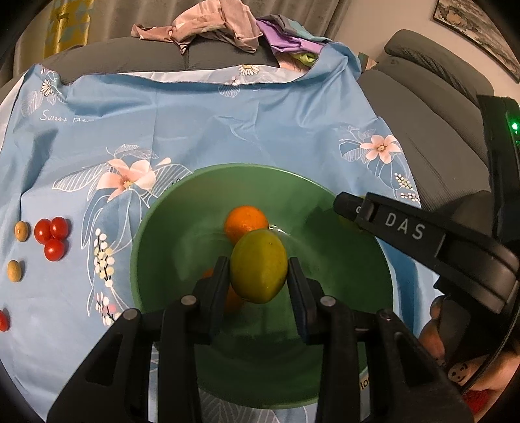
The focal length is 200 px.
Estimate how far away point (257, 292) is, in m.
0.095
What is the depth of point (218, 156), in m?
0.313
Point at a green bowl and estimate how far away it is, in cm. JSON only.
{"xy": [257, 363], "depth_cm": 13.4}
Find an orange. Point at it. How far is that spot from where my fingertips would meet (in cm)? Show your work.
Where the fingertips would meet: pixel (260, 265), depth ≈ 13.1 cm
Orange: pixel (244, 219), depth ≈ 20.2 cm
Forward = object depth − fingertip depth = 20.2 − 13.1 = 7.1 cm
Right of the fingertips ≈ -1.6 cm
Down from the fingertips ≈ -2.9 cm
Straight-line distance = √(forward² + right² + down²) = √(7.1² + (-1.6)² + (-2.9)²) = 7.8 cm
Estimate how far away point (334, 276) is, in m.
0.202
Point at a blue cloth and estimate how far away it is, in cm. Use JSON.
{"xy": [110, 125], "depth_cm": 30.7}
